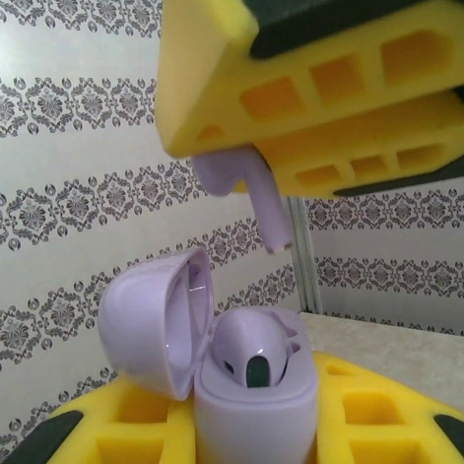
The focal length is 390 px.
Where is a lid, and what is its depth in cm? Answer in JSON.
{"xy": [157, 305], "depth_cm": 5.8}
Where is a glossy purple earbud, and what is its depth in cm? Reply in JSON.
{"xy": [223, 168], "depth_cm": 8.1}
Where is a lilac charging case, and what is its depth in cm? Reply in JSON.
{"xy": [159, 330], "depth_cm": 5.7}
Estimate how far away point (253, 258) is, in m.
0.795
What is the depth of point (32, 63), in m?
0.488
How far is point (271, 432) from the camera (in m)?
0.055
